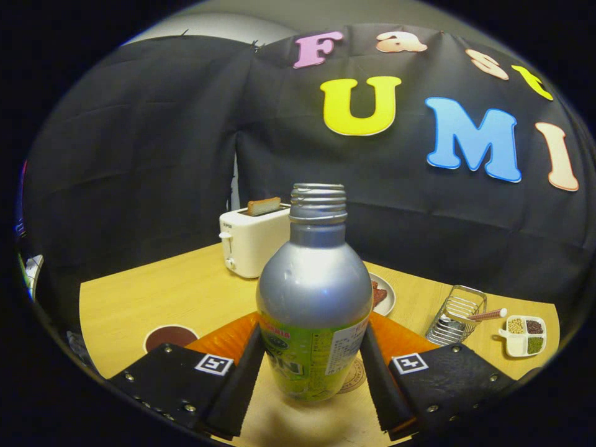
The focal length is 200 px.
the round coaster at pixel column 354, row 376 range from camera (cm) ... 16.6
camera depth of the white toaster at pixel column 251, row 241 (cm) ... 40.5
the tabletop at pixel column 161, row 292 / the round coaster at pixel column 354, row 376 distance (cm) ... 41.0
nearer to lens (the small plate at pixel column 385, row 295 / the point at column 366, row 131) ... small plate at pixel column 385, row 295
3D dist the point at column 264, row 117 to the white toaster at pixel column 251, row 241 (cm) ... 67.6
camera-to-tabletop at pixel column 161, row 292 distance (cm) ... 34.6
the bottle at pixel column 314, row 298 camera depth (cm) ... 7.9
